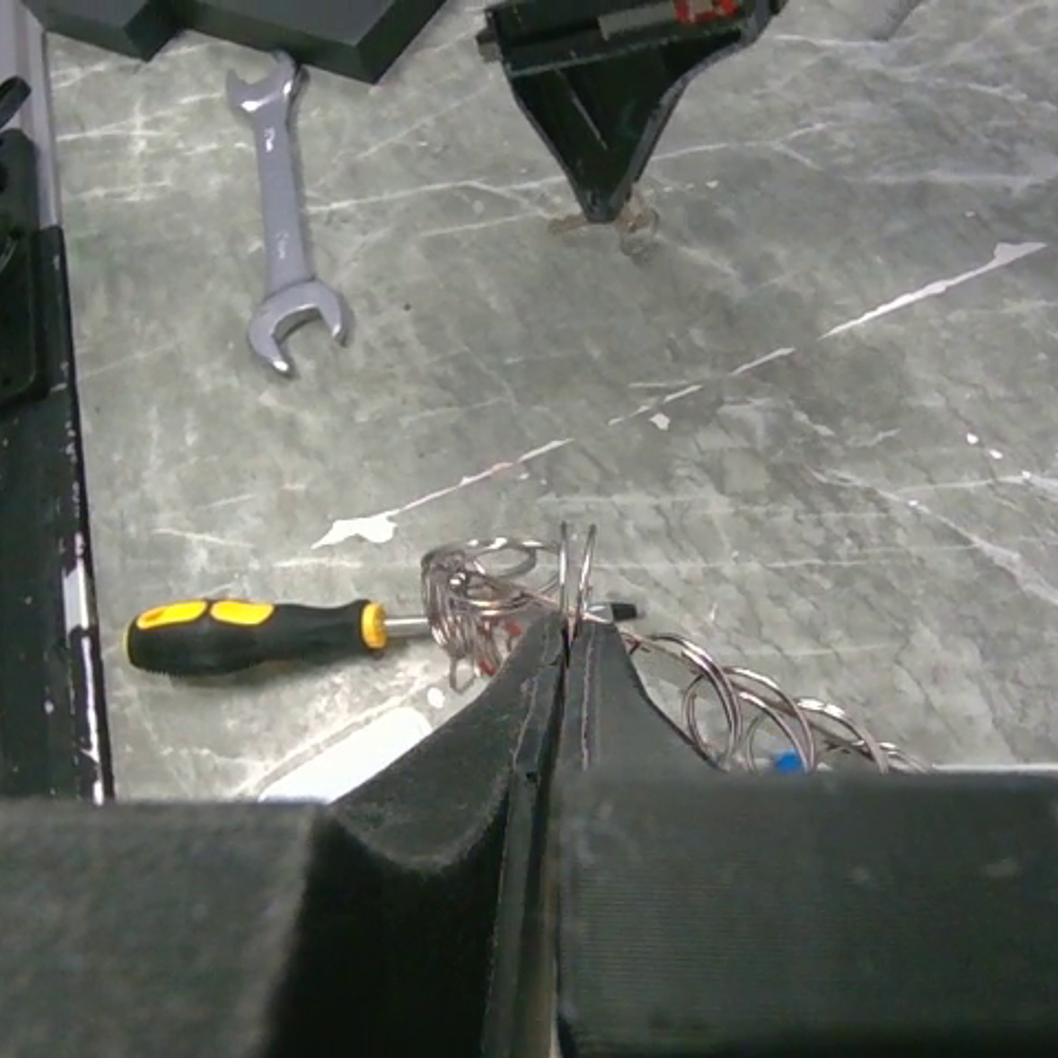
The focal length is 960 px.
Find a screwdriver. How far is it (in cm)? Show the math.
Location: (203, 638)
Endpoints: (126, 638), (419, 638)
Size in pixels = 419 − 126 = 293 px
True size ≈ 11.2 cm
Distance = focal length × true size / size in pixels = 960 × 11.2 / 293 = 36.7 cm
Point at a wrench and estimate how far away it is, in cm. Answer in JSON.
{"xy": [303, 296], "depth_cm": 45.3}
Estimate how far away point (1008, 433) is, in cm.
36.5
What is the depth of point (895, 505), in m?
0.361
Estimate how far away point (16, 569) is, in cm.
42.6
